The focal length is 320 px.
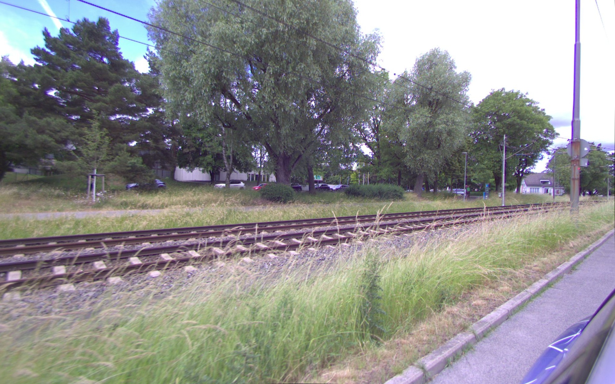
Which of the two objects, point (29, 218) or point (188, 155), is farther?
point (188, 155)

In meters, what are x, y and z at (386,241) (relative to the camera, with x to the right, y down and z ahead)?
(2.54, 1.55, 9.69)

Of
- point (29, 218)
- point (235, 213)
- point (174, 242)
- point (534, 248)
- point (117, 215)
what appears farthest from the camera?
point (235, 213)

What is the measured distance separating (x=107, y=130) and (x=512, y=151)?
49092 millimetres

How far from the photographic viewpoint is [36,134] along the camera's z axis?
64.5 ft

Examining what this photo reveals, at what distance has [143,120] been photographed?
23.7 m

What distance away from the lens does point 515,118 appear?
43.8 meters

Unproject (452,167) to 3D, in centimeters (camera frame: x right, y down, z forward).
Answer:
(2213, -300, 4726)

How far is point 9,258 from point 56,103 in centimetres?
2186

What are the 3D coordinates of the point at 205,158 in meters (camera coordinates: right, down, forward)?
(-13.60, -4.00, 44.24)

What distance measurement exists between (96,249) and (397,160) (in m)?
43.5

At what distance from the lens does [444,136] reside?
1404 inches

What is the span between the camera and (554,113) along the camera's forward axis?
2141 inches

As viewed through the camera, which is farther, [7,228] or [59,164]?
[59,164]

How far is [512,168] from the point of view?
46790mm

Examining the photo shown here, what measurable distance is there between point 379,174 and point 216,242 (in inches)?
1485

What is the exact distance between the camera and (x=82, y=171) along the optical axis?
21.1m

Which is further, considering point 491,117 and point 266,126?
point 491,117

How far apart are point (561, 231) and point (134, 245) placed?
10.6 metres

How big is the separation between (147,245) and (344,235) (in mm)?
6112

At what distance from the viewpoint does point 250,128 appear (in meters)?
23.1

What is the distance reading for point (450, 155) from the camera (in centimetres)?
4364

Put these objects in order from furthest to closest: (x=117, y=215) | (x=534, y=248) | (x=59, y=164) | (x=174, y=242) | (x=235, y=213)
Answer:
(x=59, y=164)
(x=235, y=213)
(x=117, y=215)
(x=174, y=242)
(x=534, y=248)
